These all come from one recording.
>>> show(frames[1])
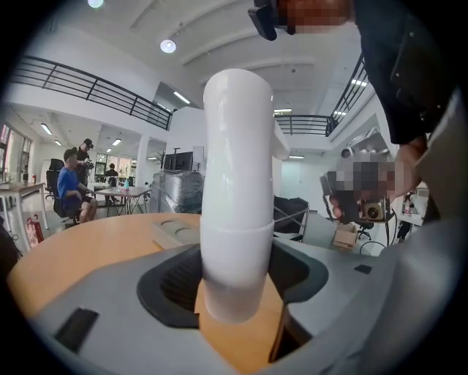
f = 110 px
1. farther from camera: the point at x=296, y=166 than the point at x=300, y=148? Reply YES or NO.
YES.
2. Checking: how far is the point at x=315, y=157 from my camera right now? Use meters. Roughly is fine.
Around 5.3 metres.
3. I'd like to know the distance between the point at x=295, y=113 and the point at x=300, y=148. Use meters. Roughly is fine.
Around 5.2 metres.
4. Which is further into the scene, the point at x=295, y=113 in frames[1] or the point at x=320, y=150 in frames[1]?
The point at x=295, y=113 in frames[1].
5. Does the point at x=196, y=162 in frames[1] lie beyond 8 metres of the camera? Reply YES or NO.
NO.
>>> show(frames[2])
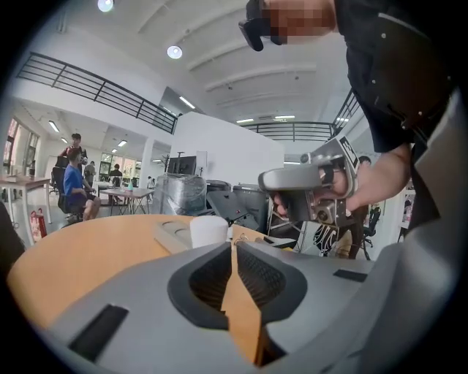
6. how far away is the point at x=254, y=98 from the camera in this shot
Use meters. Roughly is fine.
Around 6.4 metres.
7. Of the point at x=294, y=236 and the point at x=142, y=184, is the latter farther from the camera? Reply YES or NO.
YES.
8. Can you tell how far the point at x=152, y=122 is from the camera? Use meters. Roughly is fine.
Around 4.1 metres.
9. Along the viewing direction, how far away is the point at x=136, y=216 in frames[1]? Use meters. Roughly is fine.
Around 0.7 metres.
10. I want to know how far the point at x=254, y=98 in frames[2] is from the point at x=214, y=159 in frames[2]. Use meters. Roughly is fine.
Around 6.1 metres.
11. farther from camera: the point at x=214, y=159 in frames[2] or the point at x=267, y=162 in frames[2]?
The point at x=214, y=159 in frames[2].
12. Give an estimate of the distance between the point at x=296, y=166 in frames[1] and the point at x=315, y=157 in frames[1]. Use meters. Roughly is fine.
Around 1.2 metres.
